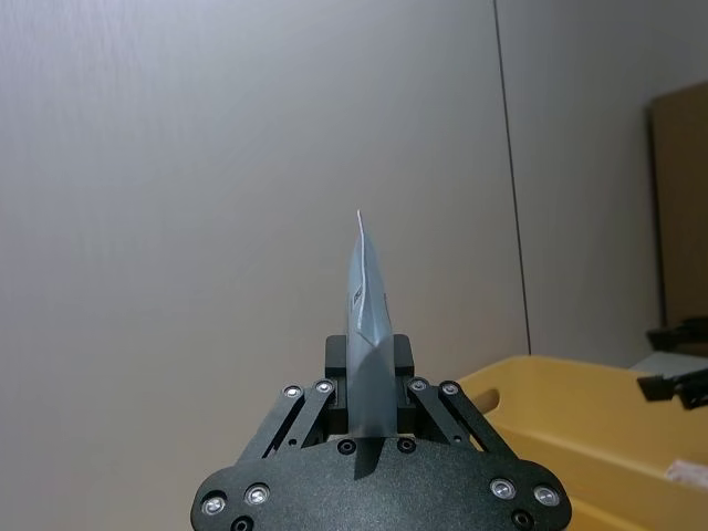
Query: Is the distance from the camera to the spot at pixel (220, 90) smaller than the distance from the camera to the spot at pixel (419, 477)? Return a boolean.
Result: false
Query: Find the depth of the spot at pixel (705, 314). (Unit: mm)
Result: 808 mm
Query: Measure the straight-line distance from the spot at pixel (705, 314) to the spot at pixel (299, 163). (Unit: mm)
Result: 829 mm
Query: If I drew a straight line from the spot at pixel (366, 416) to the spot at pixel (419, 477), how long would it be? (Unit: mm)
Result: 33 mm
Query: Which is the more distant of the spot at pixel (299, 163) and the spot at pixel (479, 43)?
Result: the spot at pixel (479, 43)
Query: Is the spot at pixel (673, 205) more than 500 mm from where the picture was taken? Return a boolean.
Result: true
Query: At what distance from the camera does the spot at pixel (366, 416) appear? (Unit: mm)
Result: 146 mm
